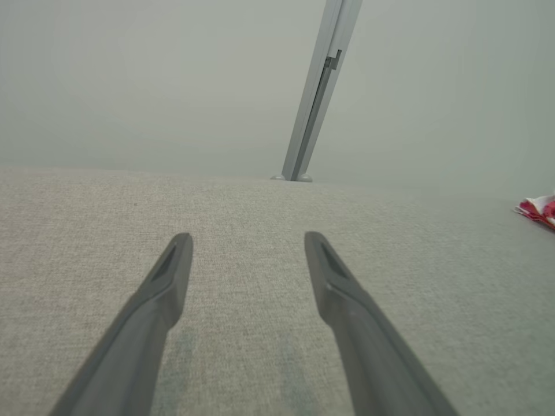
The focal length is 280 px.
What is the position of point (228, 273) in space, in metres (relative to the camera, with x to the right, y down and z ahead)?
(-0.030, 0.040, 0.174)

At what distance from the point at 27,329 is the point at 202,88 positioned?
0.472 meters

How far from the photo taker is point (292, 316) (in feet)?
0.513

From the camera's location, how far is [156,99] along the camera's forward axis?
48.5 cm

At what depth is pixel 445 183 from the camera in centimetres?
84.7

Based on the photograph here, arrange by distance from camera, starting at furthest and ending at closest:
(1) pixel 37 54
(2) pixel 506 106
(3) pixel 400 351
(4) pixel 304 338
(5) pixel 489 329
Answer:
1. (2) pixel 506 106
2. (1) pixel 37 54
3. (5) pixel 489 329
4. (4) pixel 304 338
5. (3) pixel 400 351

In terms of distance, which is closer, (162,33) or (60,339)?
(60,339)

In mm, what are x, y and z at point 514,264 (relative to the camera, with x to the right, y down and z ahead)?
(210, 50, 266)

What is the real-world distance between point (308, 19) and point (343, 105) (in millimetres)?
186

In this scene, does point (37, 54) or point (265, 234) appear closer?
point (265, 234)

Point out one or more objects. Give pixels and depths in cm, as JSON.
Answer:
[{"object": "slanted metal post", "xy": [314, 97], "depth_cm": 59.2}]

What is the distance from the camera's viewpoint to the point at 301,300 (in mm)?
168

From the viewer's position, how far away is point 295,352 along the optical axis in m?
0.139

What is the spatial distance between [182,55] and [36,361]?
48.1 cm

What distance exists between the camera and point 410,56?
1.959ft

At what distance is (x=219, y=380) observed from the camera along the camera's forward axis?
0.119 meters

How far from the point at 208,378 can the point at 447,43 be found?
74.2 cm

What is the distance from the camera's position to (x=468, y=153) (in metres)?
0.804
